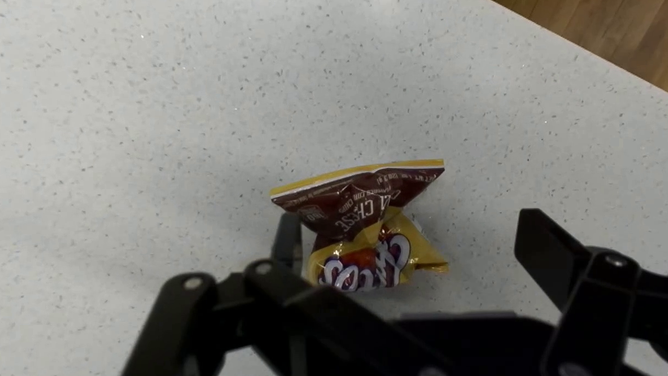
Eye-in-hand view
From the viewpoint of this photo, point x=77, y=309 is 33.8 centimeters away.
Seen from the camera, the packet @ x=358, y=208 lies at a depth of 26.7 centimeters.
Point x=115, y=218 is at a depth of 32.0 centimeters.
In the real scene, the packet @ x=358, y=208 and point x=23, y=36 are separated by 26.3 centimeters, point to point.
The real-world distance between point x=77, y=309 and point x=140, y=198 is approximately 11.5 centimeters.
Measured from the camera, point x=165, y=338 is 8.7 centimeters away.
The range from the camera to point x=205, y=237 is 33.1 centimeters.
